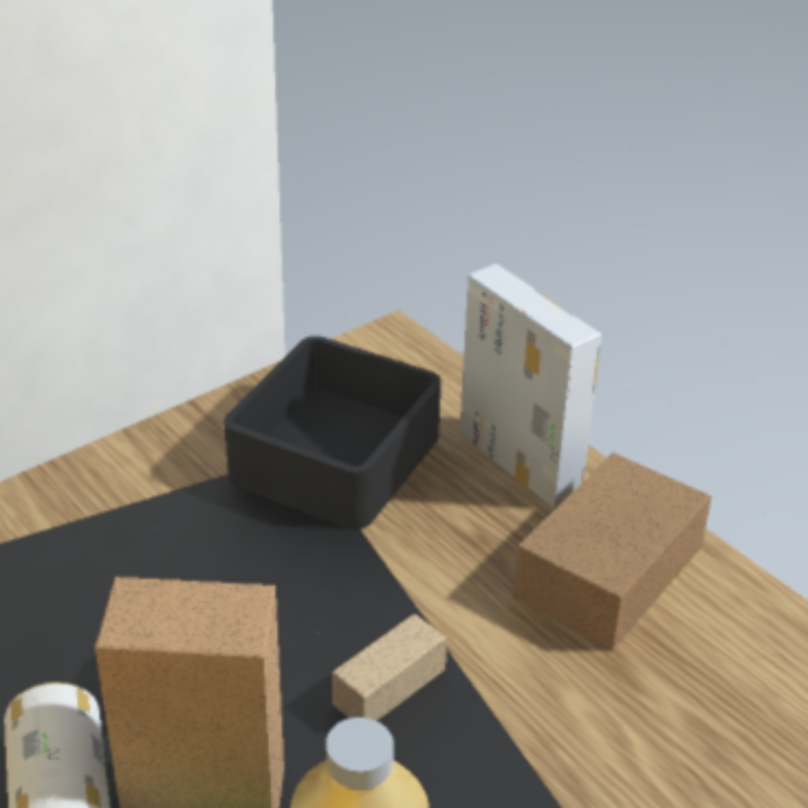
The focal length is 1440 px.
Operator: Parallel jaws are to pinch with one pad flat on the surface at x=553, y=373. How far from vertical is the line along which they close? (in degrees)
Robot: 90
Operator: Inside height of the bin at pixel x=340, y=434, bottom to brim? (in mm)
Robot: 46
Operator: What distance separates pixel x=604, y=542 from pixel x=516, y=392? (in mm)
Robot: 132
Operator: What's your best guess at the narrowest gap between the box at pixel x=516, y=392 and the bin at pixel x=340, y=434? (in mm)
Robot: 16
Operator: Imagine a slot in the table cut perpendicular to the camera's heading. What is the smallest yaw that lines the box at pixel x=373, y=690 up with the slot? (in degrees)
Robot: 45
